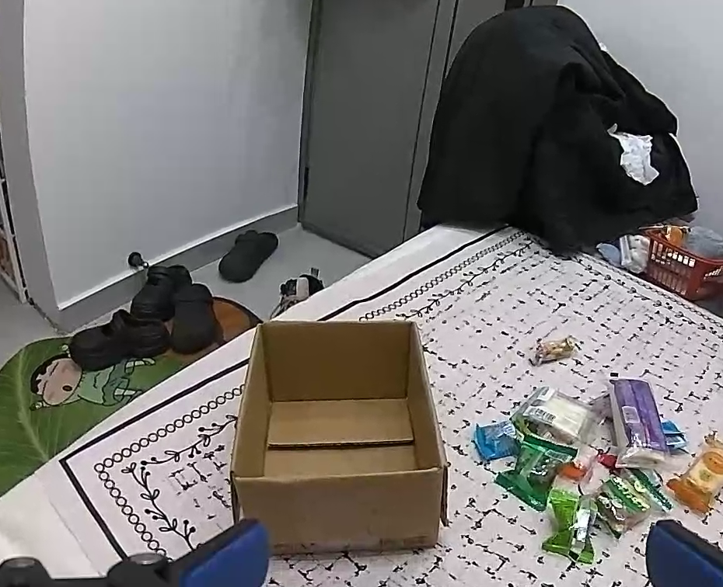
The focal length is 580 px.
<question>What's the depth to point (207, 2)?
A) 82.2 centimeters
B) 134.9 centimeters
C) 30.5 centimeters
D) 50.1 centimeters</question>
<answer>B</answer>
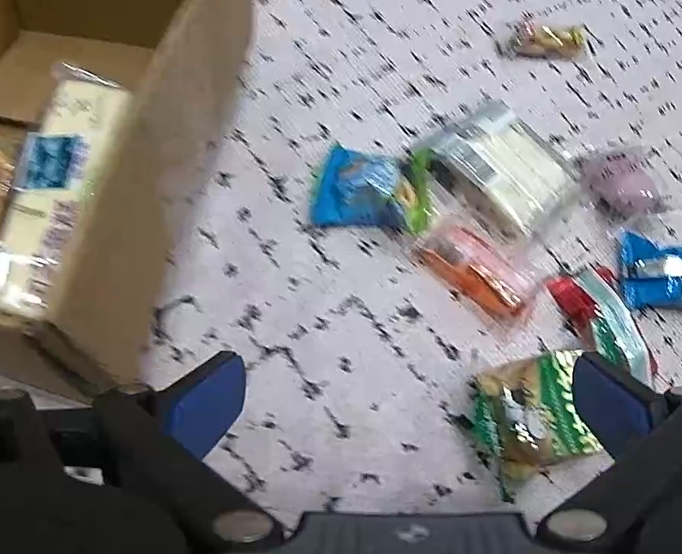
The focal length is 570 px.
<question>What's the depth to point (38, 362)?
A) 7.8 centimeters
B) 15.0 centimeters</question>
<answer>B</answer>
